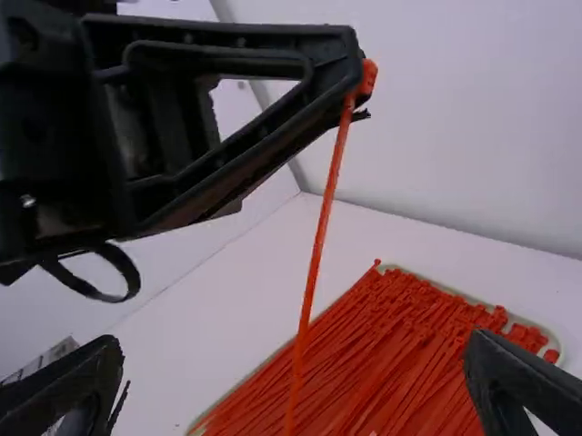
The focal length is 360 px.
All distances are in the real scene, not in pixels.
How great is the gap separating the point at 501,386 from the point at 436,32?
468mm

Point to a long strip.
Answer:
(317, 258)

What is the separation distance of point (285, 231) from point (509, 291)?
0.46m

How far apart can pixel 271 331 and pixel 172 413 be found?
173 millimetres

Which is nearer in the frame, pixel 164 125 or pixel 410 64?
pixel 164 125

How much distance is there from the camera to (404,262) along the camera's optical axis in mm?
552

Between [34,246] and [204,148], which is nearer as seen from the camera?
[34,246]

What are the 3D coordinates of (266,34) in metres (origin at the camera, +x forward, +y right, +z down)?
(0.098, -0.007, -0.052)

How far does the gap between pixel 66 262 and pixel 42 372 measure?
73.8cm

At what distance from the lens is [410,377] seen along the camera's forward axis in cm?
37.1

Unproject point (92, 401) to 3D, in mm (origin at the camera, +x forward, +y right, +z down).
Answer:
(83, -47, 42)

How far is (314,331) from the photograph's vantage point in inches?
19.29

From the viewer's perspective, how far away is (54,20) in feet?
0.32

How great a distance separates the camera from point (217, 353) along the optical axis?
54.8 cm

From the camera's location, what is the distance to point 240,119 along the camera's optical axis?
82.1 centimetres

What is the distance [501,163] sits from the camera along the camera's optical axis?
46.1 centimetres

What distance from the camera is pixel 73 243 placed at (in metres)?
0.10

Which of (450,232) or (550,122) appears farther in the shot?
(450,232)
